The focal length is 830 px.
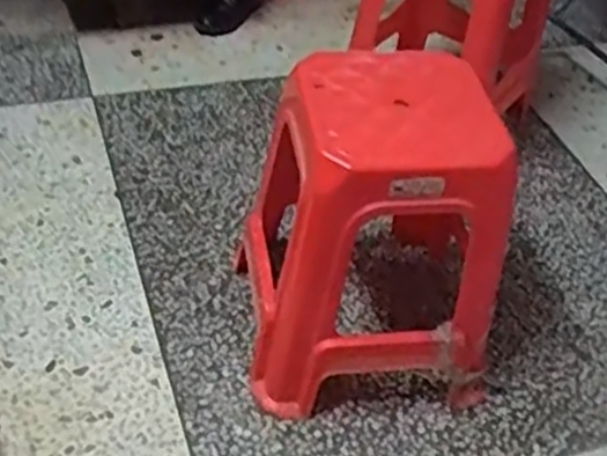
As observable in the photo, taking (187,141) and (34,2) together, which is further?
(34,2)

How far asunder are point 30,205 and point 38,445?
543mm

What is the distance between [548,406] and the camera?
1.376m

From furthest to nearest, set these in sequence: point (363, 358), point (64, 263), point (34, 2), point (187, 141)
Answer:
point (34, 2)
point (187, 141)
point (64, 263)
point (363, 358)

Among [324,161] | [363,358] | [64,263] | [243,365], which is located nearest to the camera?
[324,161]

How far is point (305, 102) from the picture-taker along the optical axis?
3.618 ft

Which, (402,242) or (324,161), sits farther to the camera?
(402,242)

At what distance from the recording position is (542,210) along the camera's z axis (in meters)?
1.689

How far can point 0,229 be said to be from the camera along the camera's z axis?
160.7 cm

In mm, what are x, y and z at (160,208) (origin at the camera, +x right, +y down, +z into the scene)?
(-286, -38, 1657)

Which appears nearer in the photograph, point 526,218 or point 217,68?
point 526,218

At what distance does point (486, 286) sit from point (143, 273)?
2.122ft

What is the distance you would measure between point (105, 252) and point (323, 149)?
2.176 ft

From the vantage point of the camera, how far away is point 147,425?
1.325 metres

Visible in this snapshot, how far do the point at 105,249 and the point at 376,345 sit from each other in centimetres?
59.6

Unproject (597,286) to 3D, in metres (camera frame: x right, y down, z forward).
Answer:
(0.562, 0.112, 1.565)

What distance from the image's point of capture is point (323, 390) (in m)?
1.360

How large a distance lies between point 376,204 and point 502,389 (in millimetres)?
503

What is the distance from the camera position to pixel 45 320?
145.9 centimetres

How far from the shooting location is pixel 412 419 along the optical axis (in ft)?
4.419

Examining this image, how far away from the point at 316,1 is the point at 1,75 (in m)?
0.803

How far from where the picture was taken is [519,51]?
170.5cm

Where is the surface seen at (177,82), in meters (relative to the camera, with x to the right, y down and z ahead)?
(-0.284, -0.328, 1.876)
